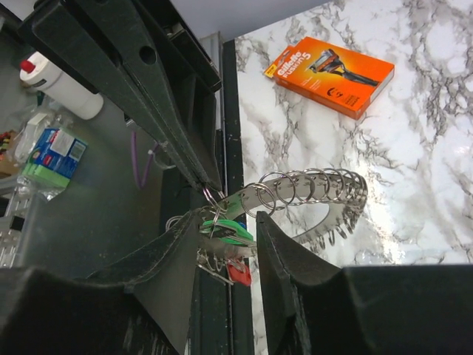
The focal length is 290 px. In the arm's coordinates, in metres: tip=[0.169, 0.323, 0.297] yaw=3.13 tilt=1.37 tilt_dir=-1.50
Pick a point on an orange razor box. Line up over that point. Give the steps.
Orange razor box: pixel (341, 78)
Where the gripper would land: (309, 285)
Offset right in the picture ≈ 0.094 m
Offset up in the picture ≈ 0.314 m
Picture right, in the arm's axes = (cos(yaw), sin(yaw)) = (cos(3.13), sin(3.13)) = (-1.000, 0.012)
Picture up, in the arm's axes = (-sin(yaw), cos(yaw)) = (-0.012, -1.000)
Move = offset right · picture right + offset up · picture up = 0.094 · (-1.000, 0.012) + 0.314 · (-0.012, -1.000) = (-0.098, -0.313) m
Target = tip + move = (0.169, 0.323) + (-0.098, -0.313) = (0.071, 0.010) m
Distance to move = √((-0.098)² + (-0.313)²) = 0.328 m
Lined up before moving (within 0.02 m)? 0.328 ≥ 0.02, so no
